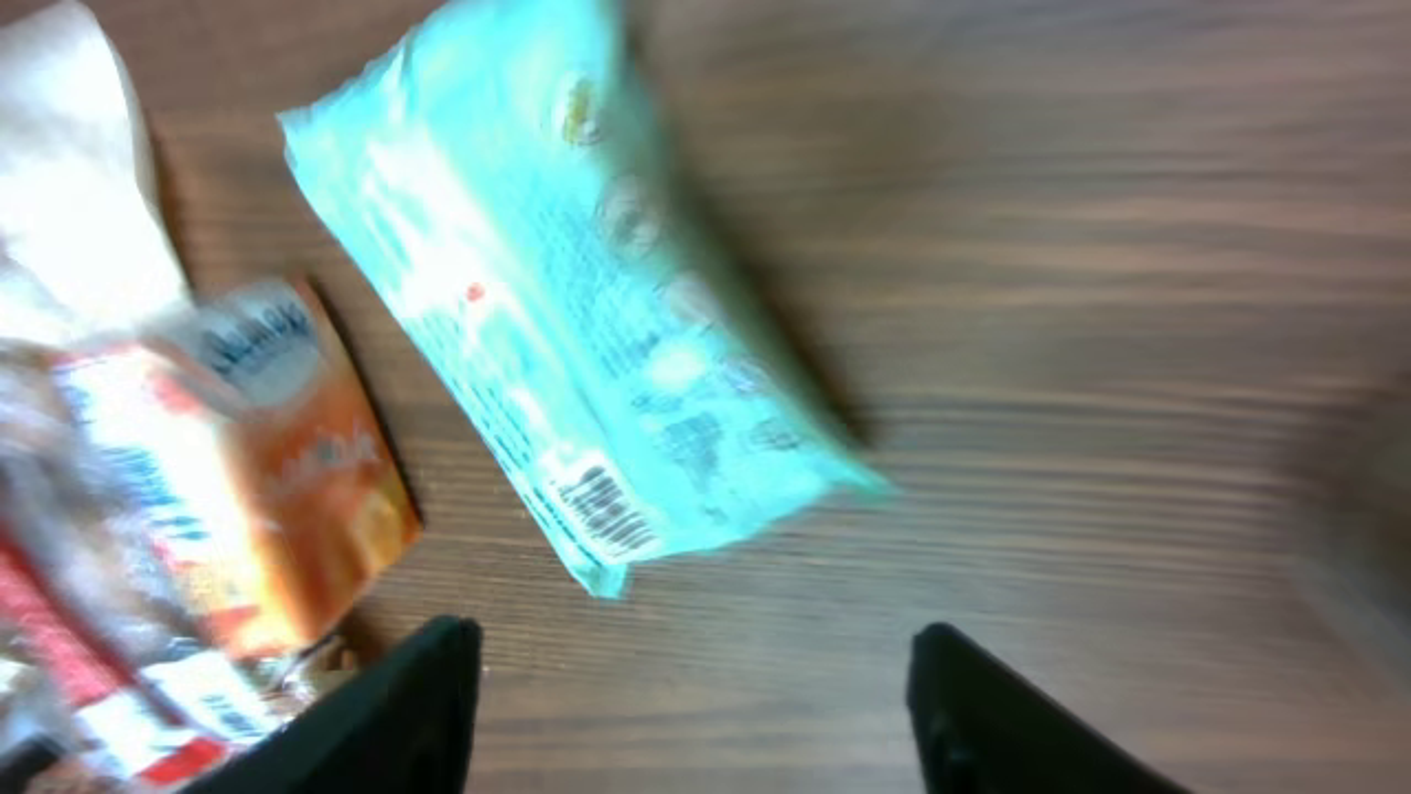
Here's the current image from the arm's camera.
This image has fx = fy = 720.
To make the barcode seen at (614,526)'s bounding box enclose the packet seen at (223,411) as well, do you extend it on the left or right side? left
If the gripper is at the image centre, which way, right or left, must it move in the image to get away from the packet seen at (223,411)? right
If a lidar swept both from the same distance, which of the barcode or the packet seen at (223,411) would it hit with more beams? the packet
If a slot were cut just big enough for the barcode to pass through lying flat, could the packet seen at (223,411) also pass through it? no
